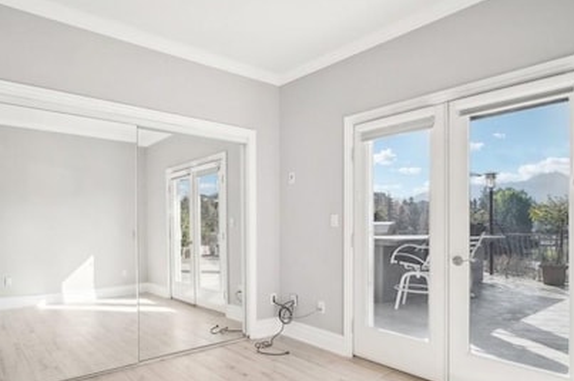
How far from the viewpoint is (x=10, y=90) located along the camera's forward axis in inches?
95.3

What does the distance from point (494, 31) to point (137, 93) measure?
9.06 ft

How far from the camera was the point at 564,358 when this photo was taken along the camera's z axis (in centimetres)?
250

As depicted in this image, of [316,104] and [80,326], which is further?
[316,104]

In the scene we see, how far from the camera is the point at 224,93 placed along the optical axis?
3.85m

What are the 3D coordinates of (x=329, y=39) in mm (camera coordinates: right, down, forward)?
(350, -1365, 3572)

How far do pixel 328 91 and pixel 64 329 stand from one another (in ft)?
11.2

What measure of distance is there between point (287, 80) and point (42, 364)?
12.2ft

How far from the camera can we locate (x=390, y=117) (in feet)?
11.2

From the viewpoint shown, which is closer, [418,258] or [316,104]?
[418,258]

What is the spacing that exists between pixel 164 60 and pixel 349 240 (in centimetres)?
243

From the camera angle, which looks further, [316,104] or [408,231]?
[316,104]

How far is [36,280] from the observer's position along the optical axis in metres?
2.81

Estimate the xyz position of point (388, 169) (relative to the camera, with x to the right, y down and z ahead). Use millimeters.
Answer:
(851, -163, 3426)

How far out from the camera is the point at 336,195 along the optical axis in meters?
3.72

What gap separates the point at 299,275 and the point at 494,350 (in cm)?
182

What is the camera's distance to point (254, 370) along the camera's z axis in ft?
9.89

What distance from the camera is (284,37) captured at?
11.4 ft

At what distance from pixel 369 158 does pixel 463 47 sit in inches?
41.6

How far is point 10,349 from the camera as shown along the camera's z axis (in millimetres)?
2572

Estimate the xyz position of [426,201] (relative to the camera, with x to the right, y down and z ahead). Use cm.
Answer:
(109, 11, 318)
